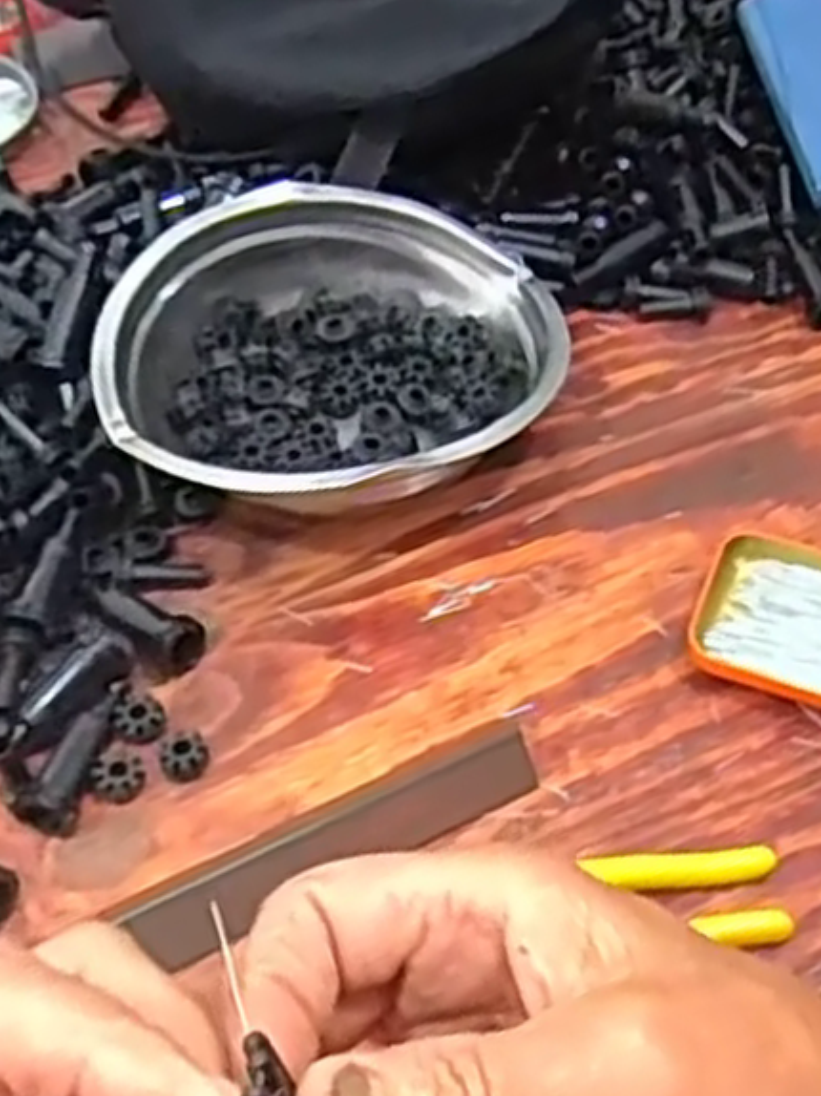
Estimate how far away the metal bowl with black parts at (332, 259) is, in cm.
62.5
